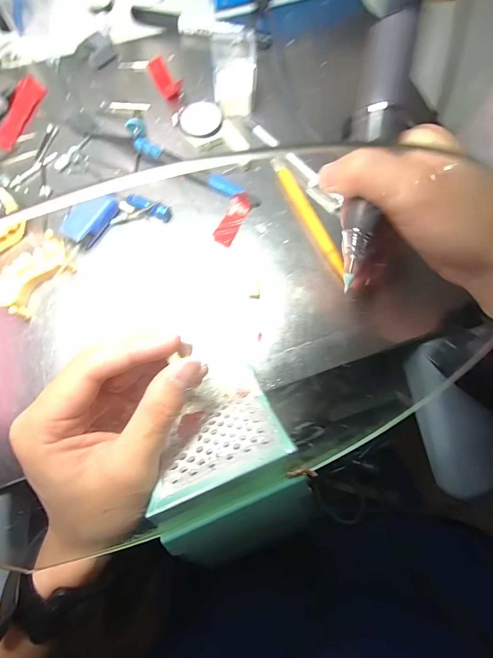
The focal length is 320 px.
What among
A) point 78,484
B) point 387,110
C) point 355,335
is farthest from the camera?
point 355,335

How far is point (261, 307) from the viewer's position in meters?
0.24

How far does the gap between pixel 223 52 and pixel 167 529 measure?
35.1 centimetres

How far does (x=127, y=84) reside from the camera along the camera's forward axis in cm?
30.1

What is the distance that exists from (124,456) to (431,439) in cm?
25.1

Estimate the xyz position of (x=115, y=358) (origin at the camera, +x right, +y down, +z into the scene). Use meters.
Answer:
(-0.062, 0.014, 0.150)

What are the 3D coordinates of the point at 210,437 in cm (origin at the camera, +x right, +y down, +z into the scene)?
(-2.1, 6.3, 18.4)

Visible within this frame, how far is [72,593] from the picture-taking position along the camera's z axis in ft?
0.55

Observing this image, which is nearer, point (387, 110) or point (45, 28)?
point (387, 110)

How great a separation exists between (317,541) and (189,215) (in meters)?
0.33

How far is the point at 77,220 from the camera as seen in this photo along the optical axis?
0.25 meters

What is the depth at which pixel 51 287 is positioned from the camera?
241 mm

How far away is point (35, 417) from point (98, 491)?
0.04 metres

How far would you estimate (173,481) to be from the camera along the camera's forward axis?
0.16 m

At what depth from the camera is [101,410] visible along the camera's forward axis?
184mm

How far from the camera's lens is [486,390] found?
0.646 feet

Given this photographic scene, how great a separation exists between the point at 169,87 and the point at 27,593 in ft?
1.28

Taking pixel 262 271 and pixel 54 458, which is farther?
pixel 262 271

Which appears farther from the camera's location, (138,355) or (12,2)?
(12,2)

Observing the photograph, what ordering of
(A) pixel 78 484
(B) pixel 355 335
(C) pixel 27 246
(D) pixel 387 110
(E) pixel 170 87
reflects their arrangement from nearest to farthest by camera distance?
1. (A) pixel 78 484
2. (D) pixel 387 110
3. (B) pixel 355 335
4. (C) pixel 27 246
5. (E) pixel 170 87

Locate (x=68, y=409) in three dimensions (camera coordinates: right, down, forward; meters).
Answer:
(-0.082, 0.037, 0.146)

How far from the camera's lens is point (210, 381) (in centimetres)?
22.3

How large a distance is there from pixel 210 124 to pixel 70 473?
28.4cm
